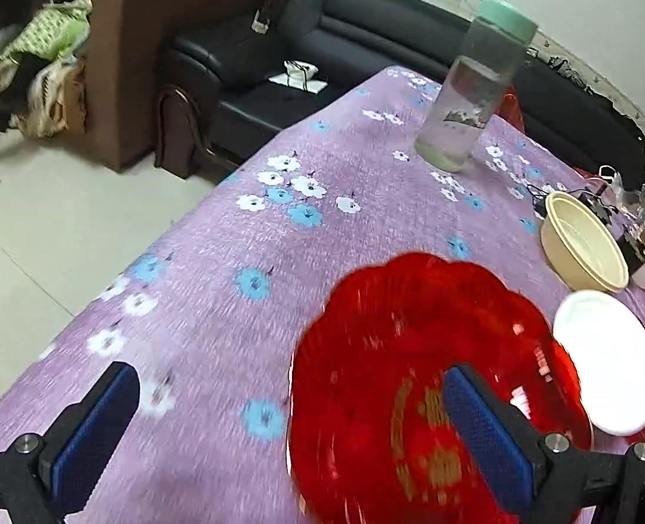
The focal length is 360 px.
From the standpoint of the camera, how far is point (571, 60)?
3.851ft

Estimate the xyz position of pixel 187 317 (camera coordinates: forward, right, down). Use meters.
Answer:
(0.191, -0.075, 0.031)

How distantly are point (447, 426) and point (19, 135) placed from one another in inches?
80.04

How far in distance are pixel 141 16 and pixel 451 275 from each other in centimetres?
119.0

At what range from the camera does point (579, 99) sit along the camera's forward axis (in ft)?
3.745

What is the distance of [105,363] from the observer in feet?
0.517

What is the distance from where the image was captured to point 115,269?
1029mm

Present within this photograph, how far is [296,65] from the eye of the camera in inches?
50.57

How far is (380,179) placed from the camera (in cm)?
33.5

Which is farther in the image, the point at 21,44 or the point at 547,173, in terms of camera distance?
the point at 21,44

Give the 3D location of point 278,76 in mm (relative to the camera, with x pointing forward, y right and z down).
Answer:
(1247, -158, -712)

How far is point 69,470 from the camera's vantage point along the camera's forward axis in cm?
5.6

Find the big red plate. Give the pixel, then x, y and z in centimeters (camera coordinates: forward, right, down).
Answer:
[415,426], at (19.5, 5.7, 9.8)

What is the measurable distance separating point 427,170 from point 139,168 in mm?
1320

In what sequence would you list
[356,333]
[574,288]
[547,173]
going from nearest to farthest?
1. [356,333]
2. [574,288]
3. [547,173]

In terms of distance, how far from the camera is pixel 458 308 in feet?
0.737

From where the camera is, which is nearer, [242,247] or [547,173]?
[242,247]

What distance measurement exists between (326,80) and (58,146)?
1.247 m
